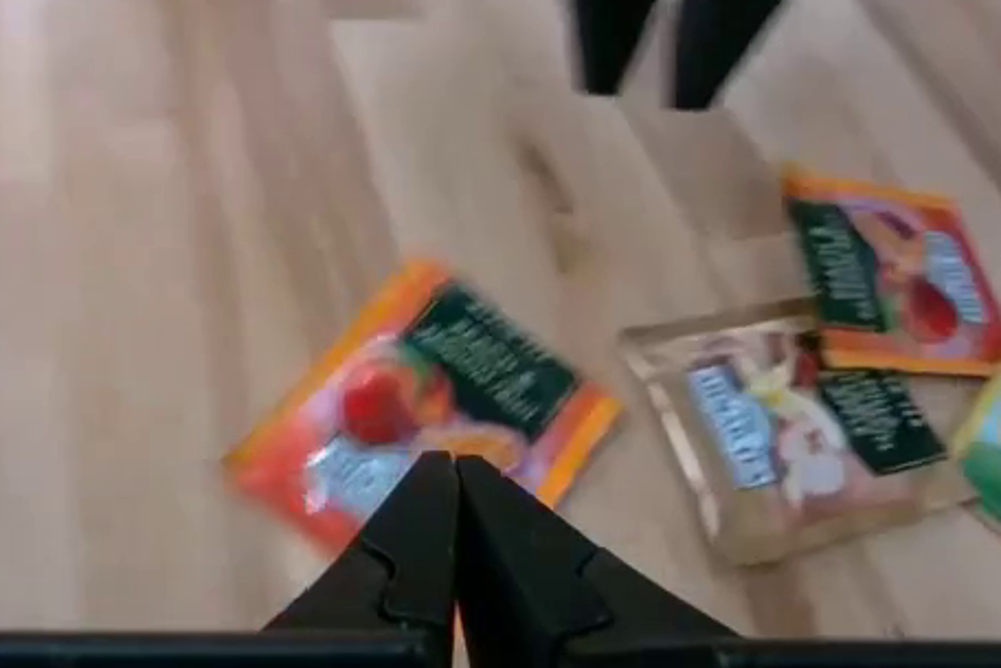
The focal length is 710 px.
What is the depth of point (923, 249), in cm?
21.5
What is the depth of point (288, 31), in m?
0.22
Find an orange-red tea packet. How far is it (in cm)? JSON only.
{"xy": [435, 381], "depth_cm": 17.1}
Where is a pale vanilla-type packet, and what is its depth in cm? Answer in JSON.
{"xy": [806, 447], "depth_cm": 17.8}
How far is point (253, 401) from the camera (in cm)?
16.5
